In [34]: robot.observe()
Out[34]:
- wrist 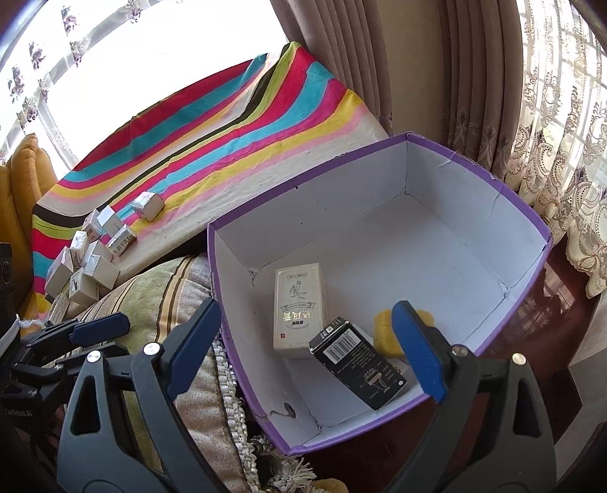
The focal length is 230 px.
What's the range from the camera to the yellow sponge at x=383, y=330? 20.9 centimeters
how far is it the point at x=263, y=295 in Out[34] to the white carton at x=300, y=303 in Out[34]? 8.8 centimeters
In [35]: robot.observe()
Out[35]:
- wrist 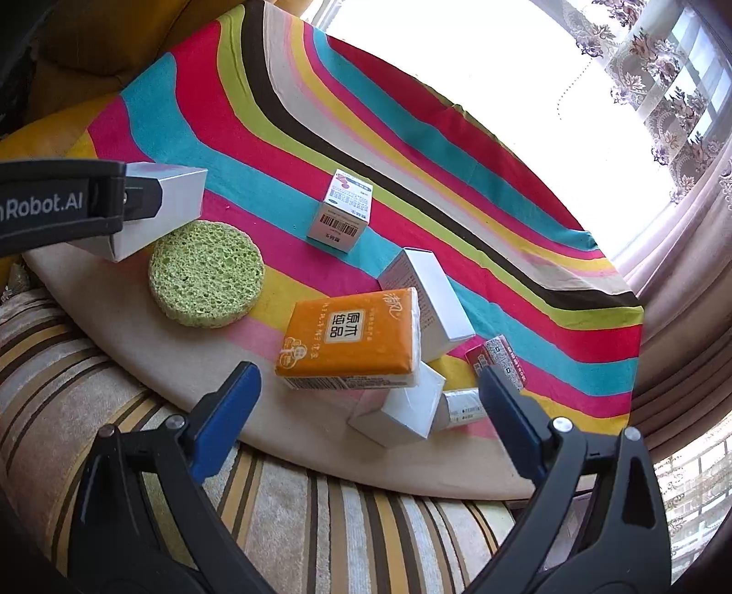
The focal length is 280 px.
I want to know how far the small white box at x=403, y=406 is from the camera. 13.4 centimeters
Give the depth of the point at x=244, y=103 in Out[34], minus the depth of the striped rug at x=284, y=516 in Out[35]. 42.2 centimeters
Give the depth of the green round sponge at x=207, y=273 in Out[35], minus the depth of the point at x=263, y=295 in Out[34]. -15.1 centimeters
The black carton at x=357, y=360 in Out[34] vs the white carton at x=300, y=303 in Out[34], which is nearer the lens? the black carton
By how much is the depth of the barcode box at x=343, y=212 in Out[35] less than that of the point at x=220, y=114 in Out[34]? 36.2 centimeters
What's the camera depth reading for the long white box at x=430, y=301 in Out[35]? 19.3 centimeters
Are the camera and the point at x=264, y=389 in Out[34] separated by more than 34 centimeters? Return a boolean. false
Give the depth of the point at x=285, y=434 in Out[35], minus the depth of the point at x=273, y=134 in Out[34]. -25.1 centimeters
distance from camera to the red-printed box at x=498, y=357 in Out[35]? 21.7 centimeters
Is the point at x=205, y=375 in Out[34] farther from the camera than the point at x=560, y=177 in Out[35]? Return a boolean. false
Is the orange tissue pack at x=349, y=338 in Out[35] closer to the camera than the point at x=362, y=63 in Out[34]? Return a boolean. true
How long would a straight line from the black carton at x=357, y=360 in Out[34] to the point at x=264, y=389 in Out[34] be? 7.5 centimeters
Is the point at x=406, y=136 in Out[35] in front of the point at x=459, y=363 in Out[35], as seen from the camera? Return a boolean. false
